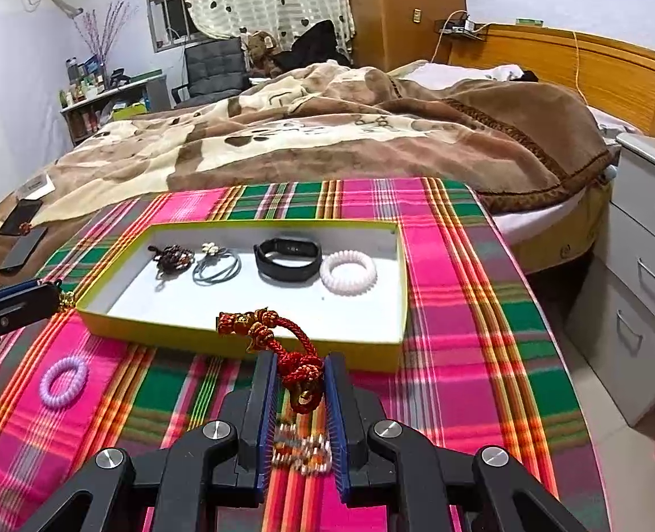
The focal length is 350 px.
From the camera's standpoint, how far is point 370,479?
0.066 m

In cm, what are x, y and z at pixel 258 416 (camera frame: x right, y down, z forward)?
(-1.7, 3.8, 8.2)

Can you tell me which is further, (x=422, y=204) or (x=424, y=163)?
(x=424, y=163)

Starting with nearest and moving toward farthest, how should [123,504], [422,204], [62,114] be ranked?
[123,504] < [422,204] < [62,114]

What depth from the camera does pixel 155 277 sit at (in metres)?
0.340

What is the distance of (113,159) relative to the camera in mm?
908

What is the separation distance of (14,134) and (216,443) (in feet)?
7.785

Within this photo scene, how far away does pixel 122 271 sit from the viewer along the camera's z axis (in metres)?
0.325

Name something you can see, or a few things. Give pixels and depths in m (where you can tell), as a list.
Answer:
- purple spiral tie (64, 380)
- red braided bracelet (283, 348)
- brown blanket (357, 131): 0.885 m

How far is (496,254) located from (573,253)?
1.872 ft

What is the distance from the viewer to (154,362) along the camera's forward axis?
24.8 cm

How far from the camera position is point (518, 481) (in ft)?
0.185

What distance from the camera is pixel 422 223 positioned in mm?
389

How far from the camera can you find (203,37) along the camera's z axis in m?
2.143

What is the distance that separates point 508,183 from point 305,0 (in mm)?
2406

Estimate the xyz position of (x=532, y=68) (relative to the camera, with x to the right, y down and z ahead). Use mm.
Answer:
(906, -850, 1151)

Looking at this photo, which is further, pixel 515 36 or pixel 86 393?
pixel 515 36

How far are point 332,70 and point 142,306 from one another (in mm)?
1395
